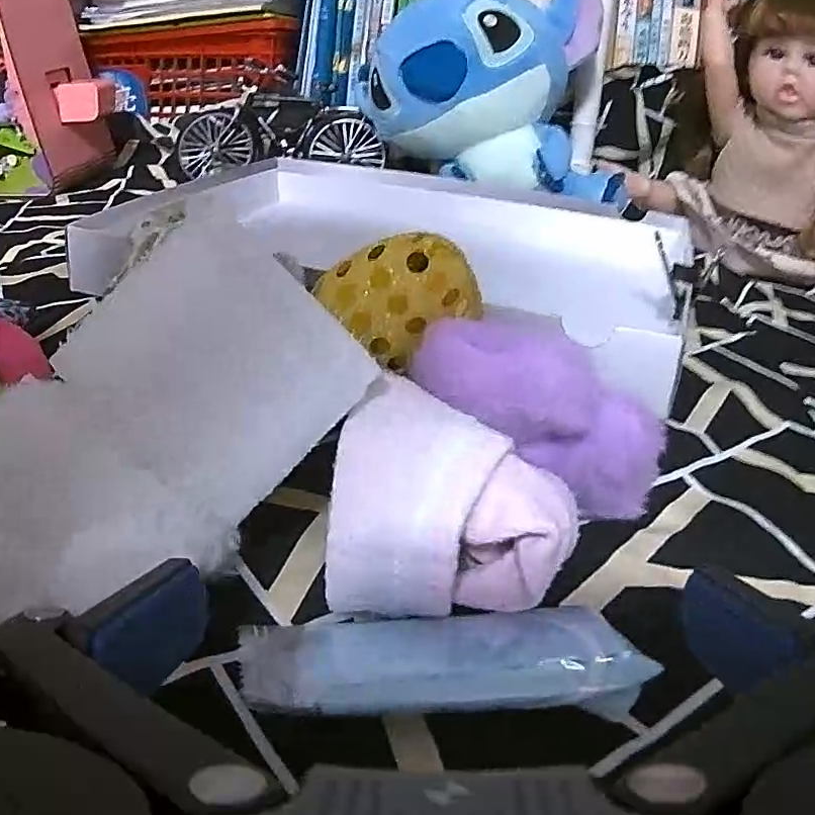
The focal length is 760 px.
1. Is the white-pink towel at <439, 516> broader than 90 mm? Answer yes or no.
No.
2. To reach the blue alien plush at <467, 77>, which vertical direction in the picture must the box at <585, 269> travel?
Up.
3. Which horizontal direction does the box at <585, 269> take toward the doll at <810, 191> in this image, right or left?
Right.
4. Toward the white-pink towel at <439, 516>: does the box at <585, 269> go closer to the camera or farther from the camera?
Closer.
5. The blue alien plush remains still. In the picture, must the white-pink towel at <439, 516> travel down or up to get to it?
Up.
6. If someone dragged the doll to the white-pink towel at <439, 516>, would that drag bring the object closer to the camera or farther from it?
Closer.
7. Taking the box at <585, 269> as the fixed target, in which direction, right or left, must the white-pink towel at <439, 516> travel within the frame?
Right.
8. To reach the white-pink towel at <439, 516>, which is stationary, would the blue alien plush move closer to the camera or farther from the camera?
Closer.
